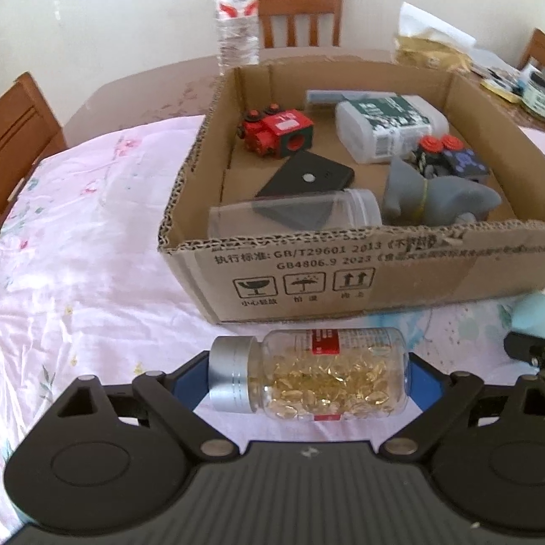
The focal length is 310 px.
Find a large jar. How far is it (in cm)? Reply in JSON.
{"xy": [299, 373], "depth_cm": 12.5}
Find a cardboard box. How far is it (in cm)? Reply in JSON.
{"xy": [372, 269], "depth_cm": 14.7}
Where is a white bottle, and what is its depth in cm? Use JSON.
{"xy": [376, 129], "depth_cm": 21.5}
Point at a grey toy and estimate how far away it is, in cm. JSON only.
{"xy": [413, 199], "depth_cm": 17.7}
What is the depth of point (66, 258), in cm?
21.0
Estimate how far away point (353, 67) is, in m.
0.266
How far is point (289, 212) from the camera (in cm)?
15.8
